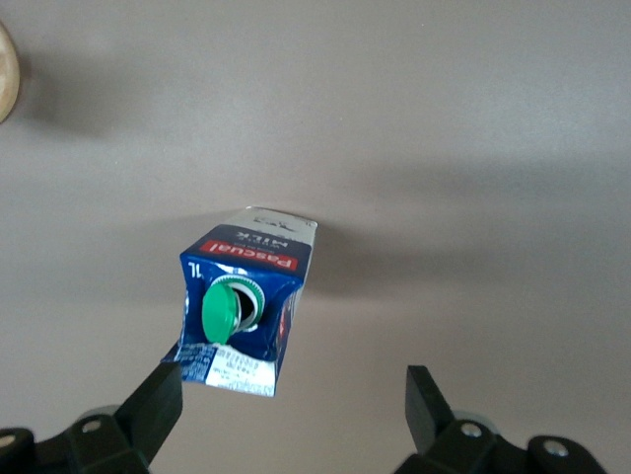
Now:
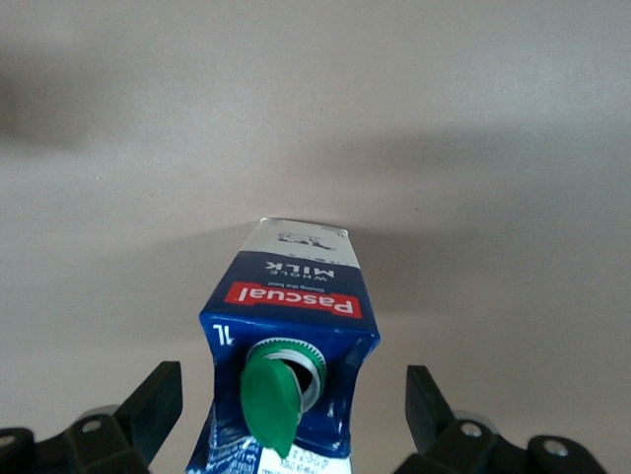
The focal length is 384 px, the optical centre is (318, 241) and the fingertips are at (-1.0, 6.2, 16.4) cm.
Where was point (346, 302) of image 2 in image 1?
[287, 260]
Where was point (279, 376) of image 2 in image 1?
[227, 296]
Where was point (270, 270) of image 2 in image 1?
[239, 237]
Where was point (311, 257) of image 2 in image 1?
[274, 233]
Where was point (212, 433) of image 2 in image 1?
[181, 337]
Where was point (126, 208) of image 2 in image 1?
[137, 189]
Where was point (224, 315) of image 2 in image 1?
[197, 257]
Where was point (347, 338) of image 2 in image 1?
[280, 280]
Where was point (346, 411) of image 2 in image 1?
[275, 331]
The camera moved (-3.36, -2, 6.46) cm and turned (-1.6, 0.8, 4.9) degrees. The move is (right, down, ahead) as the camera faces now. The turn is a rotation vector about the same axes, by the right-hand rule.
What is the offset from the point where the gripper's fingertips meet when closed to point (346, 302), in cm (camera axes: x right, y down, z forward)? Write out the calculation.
Match in image 1: (287, 260)
Lens distortion: small
Without the rotation = (287, 260) rotated by (1.6, -0.8, -4.9) degrees = (283, 252)
Shift in x = 283 - 346 = -63 px
Pixels from centre = 283 - 318 = -35 px
Depth = (focal length * move right - pixels from centre * move ahead) / shift = (384 * (-3.36) - (-35) * 6.46) / (-63) = (-1290.24 - (-226.1)) / (-63) = -1064.14 / (-63) = 16.9 cm
Right of the camera = (x - centre x) * depth / focal length = (346 - 318) * 16.9 / 384 = 1.2 cm
Down from the camera = (y - centre y) * depth / focal length = (302 - 241) * 16.9 / 384 = 2.7 cm
Offset = (right, down, depth) - fingertips = (1.2, 2.7, 16.9) - (-1.0, 6.2, 16.4) = (2.2, -3.5, 0.5) cm
Between the fingers? no
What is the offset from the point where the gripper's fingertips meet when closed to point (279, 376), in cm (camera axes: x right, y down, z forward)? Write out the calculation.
Match in image 1: (227, 296)
Lens distortion: small
Without the rotation = (227, 296) rotated by (1.6, -0.8, -4.9) degrees = (226, 293)
Shift in y = 293 - 376 = -83 px
Pixels from centre = 293 - 241 = 52 px
Depth = (focal length * move down - pixels from centre * move ahead) / shift = (384 * (-2) - 52 * 6.46) / (-83) = (-768 - 335.92) / (-83) = -1103.92 / (-83) = 13.3 cm
Right of the camera = (x - centre x) * depth / focal length = (279 - 318) * 13.3 / 384 = -1.4 cm
Down from the camera = (y - centre y) * depth / focal length = (376 - 241) * 13.3 / 384 = 4.7 cm
Offset = (right, down, depth) - fingertips = (-1.4, 4.7, 13.3) - (-1.0, 6.2, 16.4) = (-0.4, -1.5, -3.1) cm
Between the fingers? maybe
